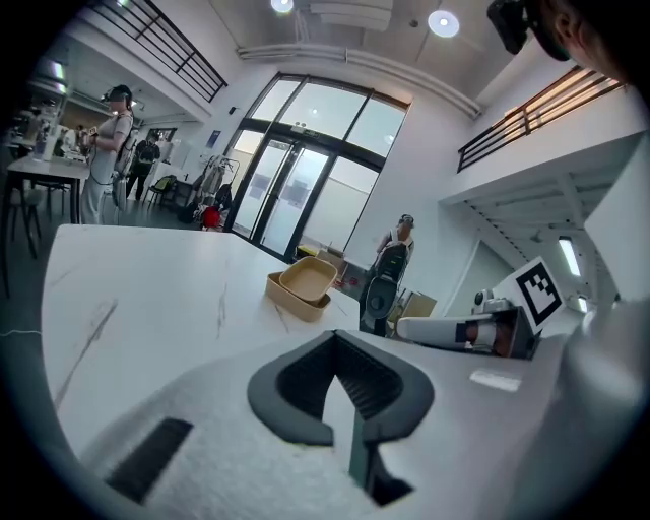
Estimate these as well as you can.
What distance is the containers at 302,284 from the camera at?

Approximately 0.43m.

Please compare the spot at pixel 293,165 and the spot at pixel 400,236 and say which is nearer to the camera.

The spot at pixel 400,236.

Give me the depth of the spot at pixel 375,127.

Approximately 2.68m.

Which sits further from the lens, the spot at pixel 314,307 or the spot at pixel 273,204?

The spot at pixel 273,204.

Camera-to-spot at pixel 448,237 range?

Approximately 2.51m.

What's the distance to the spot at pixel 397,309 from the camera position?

Approximately 2.31m.

